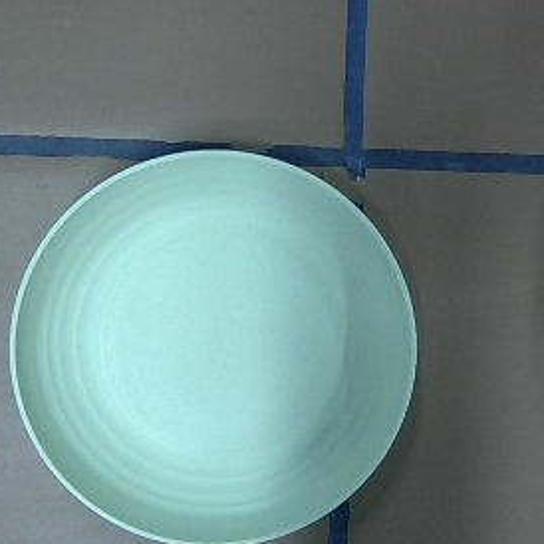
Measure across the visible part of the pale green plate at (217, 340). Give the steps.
True span: about 20.1 cm
Edges: (10, 348), (415, 348)
Span in the image = 415 - 10 = 405 px
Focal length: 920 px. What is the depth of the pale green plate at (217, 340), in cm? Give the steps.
Depth = focal length * true span / span in the image = 920 * 20.1 / 405 = 45.7 cm
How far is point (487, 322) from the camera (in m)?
0.49
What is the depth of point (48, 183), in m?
0.47
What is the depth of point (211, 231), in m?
0.47
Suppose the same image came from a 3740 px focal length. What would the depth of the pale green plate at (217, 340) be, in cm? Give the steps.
Depth = focal length * true span / span in the image = 3740 * 20.1 / 405 = 185.6 cm
